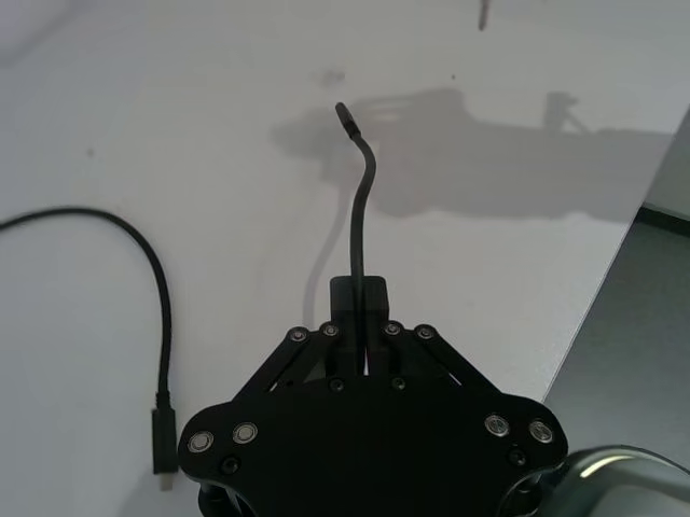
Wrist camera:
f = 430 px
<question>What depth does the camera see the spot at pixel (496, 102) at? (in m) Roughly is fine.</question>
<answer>approx. 0.27 m</answer>
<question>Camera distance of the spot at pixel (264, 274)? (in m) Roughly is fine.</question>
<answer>approx. 0.23 m</answer>
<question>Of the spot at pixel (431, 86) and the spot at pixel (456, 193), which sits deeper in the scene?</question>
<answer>the spot at pixel (431, 86)</answer>
